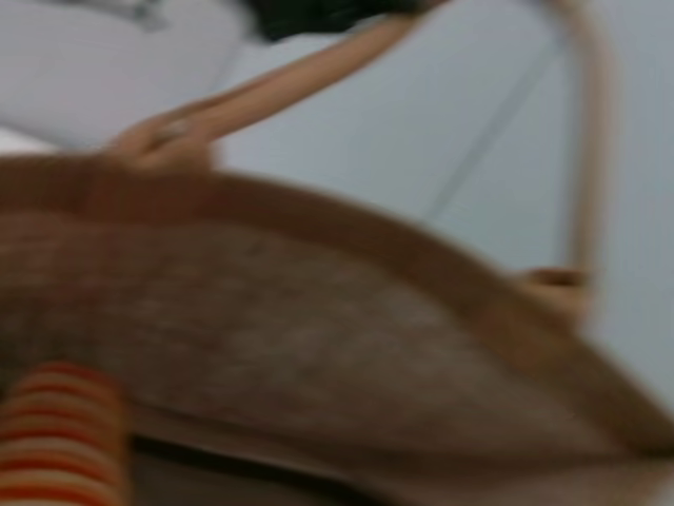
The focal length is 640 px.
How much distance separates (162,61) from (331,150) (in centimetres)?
32.6

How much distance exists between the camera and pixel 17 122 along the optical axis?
2.619 feet

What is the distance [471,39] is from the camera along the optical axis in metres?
0.54

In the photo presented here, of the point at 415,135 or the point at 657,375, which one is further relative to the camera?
the point at 415,135

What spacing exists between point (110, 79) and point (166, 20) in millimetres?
103

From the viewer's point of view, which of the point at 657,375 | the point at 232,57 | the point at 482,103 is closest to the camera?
the point at 657,375

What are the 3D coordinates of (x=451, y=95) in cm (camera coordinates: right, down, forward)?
(9.0, -13.4, 54.1)

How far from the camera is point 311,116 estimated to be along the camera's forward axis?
66.3 centimetres

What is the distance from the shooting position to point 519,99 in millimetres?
498

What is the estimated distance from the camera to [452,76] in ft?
1.78

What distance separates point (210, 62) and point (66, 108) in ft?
0.61

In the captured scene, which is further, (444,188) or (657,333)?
(444,188)

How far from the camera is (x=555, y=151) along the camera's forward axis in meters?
0.47

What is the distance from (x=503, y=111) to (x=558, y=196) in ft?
0.28

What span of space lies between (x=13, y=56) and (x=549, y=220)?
658mm

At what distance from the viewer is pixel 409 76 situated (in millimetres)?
573

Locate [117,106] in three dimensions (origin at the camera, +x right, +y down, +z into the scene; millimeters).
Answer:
(-290, -189, 823)

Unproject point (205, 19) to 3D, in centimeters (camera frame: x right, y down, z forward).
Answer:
(-17.3, -29.4, 80.4)

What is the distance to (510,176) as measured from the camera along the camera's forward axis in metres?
0.49

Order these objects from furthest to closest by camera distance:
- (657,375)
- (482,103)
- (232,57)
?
(232,57), (482,103), (657,375)

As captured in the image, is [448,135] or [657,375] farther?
[448,135]

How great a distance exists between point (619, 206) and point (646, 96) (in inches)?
2.98

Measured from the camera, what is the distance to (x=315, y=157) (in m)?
0.65
